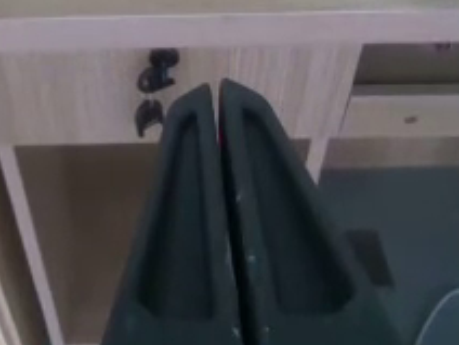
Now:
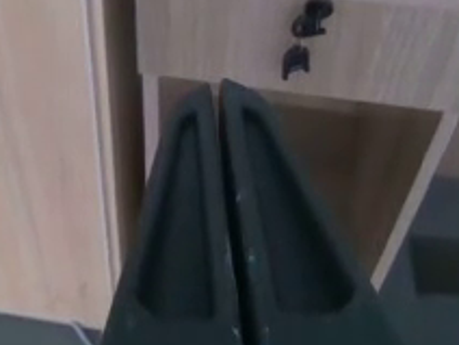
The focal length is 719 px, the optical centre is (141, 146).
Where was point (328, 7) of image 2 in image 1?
[172, 57]
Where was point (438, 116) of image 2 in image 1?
[307, 142]
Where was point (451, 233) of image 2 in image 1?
[348, 225]
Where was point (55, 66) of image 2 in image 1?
out of view
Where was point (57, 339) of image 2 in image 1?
out of view
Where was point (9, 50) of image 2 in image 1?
out of view
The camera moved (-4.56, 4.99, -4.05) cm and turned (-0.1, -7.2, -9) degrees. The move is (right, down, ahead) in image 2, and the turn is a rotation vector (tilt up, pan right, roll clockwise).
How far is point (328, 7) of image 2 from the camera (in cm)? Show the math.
In image 1: (172, 57)
Lens distortion: small
With the camera's turn undone = (172, 57) rotated by (0.1, 7.2, 9) degrees = (277, 68)
Disparity in y = 68 − 7 = 61 px
Pixels from centre = 68 − 146 = -78 px
Depth = (focal length × move down − pixels from centre × move ahead) / disparity = (719 × 4.99 − (-78) × (-4.05)) / 61 = (3587.81 − 315.9) / 61 = 3271.91 / 61 = 53.6 cm
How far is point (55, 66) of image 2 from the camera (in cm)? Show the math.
In image 1: out of view, so can't triangulate
Estimated depth ≈ 62.8 cm
